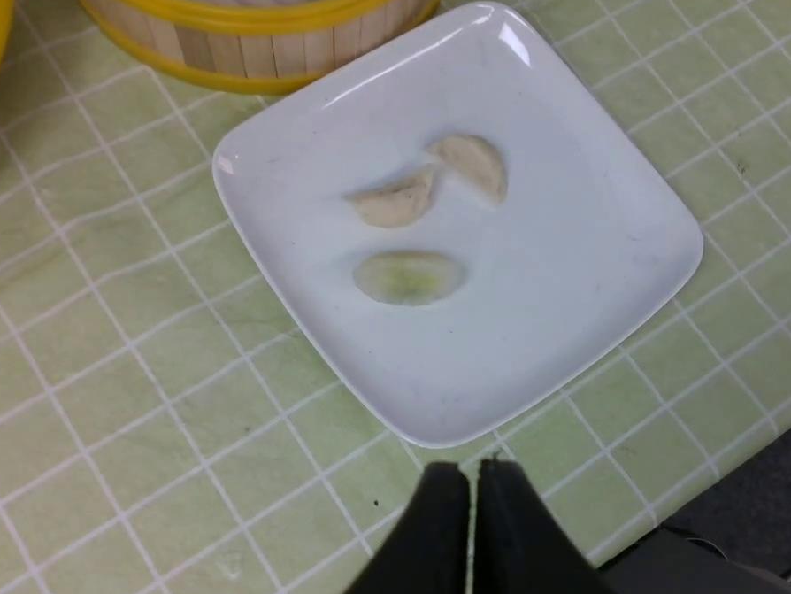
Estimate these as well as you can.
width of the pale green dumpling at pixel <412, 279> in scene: 3.2 centimeters
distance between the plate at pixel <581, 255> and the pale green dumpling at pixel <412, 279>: 11.1 centimeters
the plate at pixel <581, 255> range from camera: 49.5 centimeters
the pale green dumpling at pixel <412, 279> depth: 45.6 centimeters
